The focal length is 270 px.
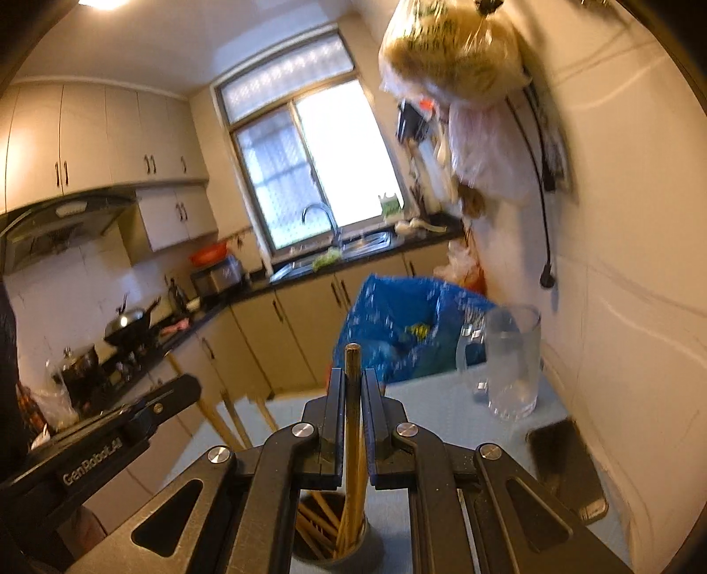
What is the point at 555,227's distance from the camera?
15.68 inches

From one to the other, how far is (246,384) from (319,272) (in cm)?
85.7

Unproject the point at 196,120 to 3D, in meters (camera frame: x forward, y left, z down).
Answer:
(1.646, 1.295, -1.577)

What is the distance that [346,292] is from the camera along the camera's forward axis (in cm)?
144.9

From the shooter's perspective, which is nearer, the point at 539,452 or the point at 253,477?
the point at 253,477

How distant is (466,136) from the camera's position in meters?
0.434

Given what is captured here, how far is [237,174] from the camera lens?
1.823m

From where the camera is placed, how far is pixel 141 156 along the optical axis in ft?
3.723

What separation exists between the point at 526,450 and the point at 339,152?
2021 mm

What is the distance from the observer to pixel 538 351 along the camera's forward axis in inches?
11.30

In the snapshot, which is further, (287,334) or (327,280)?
(287,334)

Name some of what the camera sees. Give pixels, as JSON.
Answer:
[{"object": "dark phone", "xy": [566, 464]}, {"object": "clear glass mug", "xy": [513, 362]}]

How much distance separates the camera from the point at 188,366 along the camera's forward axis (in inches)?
46.19

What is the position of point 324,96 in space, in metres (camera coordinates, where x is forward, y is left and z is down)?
(1.605, 0.178, -1.584)

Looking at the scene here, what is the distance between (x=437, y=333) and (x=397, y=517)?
372 mm

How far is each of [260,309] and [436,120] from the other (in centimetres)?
135.1

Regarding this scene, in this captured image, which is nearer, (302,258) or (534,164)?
(534,164)

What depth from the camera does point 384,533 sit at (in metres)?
0.232
